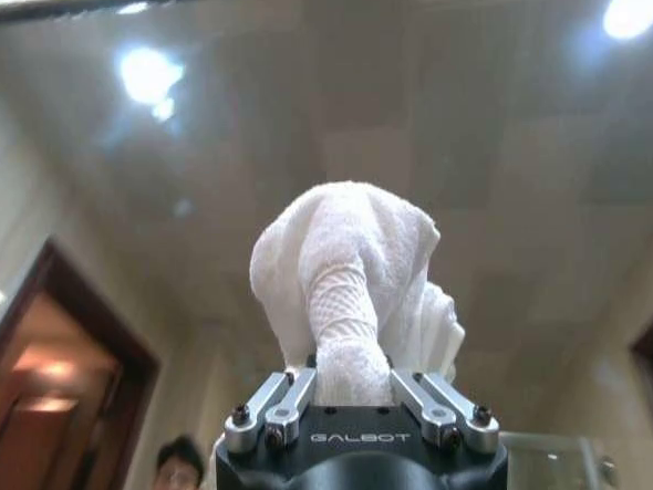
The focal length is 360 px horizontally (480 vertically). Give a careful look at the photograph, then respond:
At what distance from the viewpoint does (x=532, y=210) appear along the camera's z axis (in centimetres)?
118.9

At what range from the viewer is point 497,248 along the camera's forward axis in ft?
4.281

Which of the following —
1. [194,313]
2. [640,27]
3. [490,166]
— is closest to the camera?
[640,27]

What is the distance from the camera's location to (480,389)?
6.306ft

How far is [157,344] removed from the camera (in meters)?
1.713

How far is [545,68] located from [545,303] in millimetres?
830

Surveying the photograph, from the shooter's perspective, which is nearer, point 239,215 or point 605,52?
point 605,52

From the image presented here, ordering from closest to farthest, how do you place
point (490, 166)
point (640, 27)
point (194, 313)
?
point (640, 27) → point (490, 166) → point (194, 313)

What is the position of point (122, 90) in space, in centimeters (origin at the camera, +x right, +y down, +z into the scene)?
(-61.3, -35.0, 108.0)

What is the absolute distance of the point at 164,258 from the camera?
5.012 feet

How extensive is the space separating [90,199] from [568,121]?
1628 millimetres

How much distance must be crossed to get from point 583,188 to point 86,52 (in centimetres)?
153.1

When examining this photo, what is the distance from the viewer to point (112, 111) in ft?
3.703

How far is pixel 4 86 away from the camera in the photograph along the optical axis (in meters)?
1.106

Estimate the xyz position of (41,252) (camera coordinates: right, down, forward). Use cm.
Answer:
(-95.0, 2.0, 119.5)

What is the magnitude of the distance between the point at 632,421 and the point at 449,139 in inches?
43.78

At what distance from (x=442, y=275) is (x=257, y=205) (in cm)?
74.8

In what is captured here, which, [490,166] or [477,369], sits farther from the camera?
[477,369]

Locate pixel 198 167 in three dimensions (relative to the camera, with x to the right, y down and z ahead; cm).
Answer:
(-43.3, -19.8, 122.2)

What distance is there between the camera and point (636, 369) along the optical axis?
1.288 m

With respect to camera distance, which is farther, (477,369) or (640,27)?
(477,369)

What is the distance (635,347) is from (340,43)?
1348 millimetres

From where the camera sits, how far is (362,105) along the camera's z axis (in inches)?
40.54
